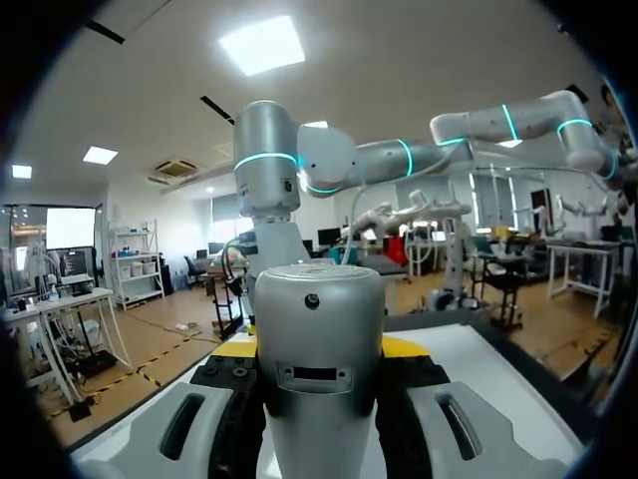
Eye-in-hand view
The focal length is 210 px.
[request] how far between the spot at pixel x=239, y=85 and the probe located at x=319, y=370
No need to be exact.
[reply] 2.5 meters
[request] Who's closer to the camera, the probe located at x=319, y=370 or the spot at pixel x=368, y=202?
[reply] The probe located at x=319, y=370
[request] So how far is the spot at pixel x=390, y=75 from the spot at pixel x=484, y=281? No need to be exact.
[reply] 2.5 meters
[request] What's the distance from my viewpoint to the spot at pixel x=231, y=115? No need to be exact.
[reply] 2.1 meters
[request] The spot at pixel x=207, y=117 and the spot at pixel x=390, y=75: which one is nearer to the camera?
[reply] The spot at pixel x=390, y=75
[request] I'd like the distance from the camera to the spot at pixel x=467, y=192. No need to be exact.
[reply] 4.1 meters
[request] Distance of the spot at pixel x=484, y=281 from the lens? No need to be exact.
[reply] 1.9 meters
